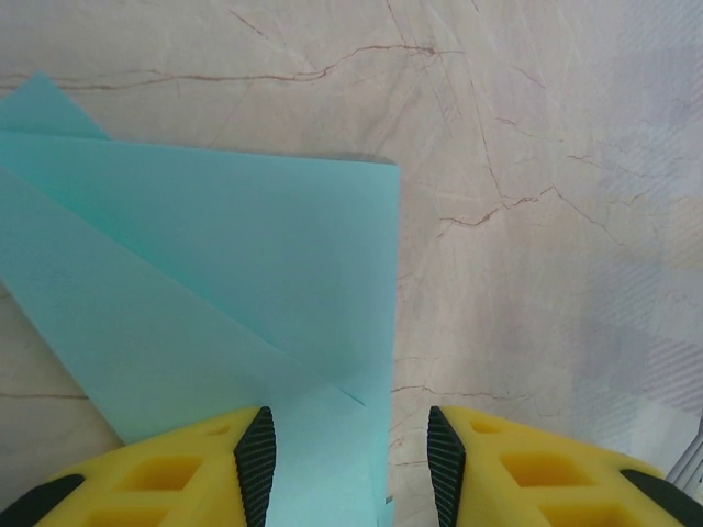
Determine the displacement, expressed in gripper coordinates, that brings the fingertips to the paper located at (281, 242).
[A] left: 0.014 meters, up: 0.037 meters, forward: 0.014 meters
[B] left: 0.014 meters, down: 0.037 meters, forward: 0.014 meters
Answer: A
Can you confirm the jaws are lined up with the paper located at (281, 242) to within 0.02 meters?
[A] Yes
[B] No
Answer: B
